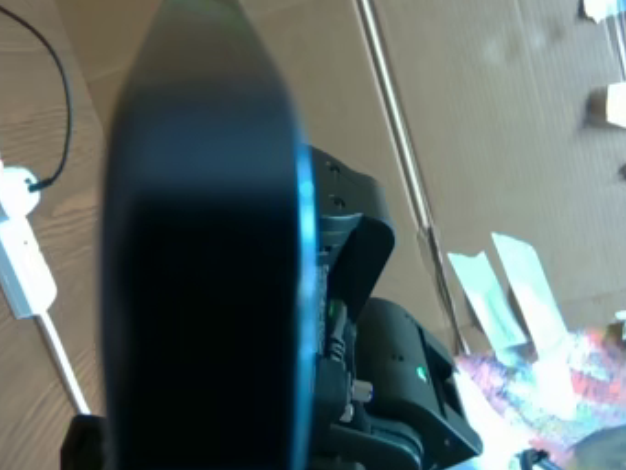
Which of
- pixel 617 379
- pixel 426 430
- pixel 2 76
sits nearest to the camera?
pixel 426 430

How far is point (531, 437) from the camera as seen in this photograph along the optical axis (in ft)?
3.44

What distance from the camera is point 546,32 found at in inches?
34.24

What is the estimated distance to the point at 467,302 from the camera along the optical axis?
3.236 feet

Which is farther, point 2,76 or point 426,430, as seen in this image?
point 2,76

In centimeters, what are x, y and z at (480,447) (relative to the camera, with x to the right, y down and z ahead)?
(7.3, 9.5, 28.6)

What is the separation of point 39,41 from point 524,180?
2.384 feet

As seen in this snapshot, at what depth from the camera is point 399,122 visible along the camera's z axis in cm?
91.2

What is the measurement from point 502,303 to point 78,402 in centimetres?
65.4

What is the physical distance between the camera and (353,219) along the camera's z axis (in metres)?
0.23

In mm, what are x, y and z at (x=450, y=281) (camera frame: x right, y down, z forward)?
(208, 72, 978)

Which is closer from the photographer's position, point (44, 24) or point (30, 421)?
point (30, 421)

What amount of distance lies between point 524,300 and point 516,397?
16.9cm

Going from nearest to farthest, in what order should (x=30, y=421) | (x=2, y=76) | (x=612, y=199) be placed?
(x=30, y=421) < (x=2, y=76) < (x=612, y=199)

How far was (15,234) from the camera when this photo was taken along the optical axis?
566 millimetres

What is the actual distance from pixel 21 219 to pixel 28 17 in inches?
14.20

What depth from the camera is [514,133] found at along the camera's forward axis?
2.984ft

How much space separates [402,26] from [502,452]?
698 mm

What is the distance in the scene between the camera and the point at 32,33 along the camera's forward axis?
769mm

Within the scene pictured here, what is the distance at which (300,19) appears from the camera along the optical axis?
2.881 feet

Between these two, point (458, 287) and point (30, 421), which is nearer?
point (30, 421)

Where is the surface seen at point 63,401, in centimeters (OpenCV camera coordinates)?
(-27.1, 18.1, 61.5)

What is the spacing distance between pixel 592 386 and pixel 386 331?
85.1cm
